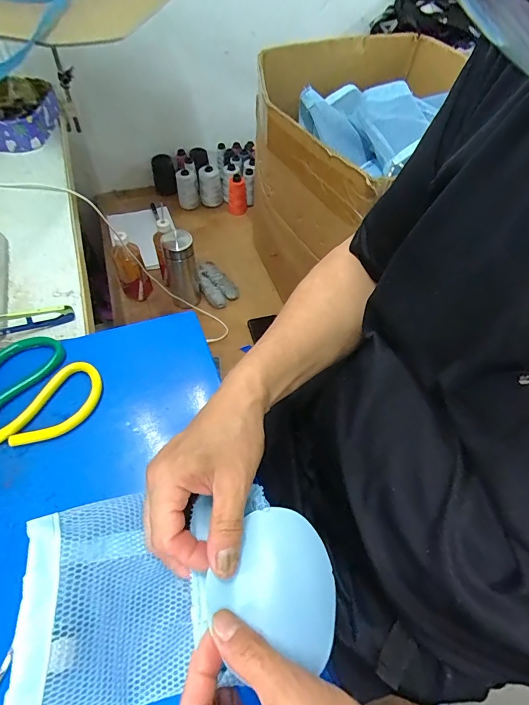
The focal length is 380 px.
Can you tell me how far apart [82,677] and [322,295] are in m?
0.339

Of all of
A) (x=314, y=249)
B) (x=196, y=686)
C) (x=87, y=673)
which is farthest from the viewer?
(x=314, y=249)

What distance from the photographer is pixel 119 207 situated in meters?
1.273

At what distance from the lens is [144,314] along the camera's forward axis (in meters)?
0.999

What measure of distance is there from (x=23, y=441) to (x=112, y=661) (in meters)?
0.190

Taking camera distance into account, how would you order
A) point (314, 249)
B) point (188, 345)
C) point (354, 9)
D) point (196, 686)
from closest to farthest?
point (196, 686) → point (188, 345) → point (314, 249) → point (354, 9)

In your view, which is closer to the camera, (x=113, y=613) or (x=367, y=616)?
(x=113, y=613)

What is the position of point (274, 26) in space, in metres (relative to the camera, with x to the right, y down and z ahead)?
(0.025, -0.826, 0.952)

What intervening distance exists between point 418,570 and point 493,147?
0.909ft

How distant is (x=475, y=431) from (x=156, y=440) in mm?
267

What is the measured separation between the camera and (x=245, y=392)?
29.3 cm

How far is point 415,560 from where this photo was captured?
26.6 cm

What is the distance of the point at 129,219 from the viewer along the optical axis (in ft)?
3.953

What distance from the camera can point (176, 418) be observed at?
37.0cm

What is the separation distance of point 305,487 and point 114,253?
712 millimetres

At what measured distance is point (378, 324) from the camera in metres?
0.324

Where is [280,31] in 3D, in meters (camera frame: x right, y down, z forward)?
(0.042, -0.827, 0.968)

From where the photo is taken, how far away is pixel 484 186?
0.216 m

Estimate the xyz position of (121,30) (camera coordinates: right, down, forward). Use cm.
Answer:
(-19.0, -42.9, 50.1)

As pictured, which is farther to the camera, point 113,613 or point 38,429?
point 38,429

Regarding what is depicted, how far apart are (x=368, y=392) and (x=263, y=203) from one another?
25.73 inches

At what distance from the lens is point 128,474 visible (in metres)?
0.337

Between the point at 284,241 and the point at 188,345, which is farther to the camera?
the point at 284,241
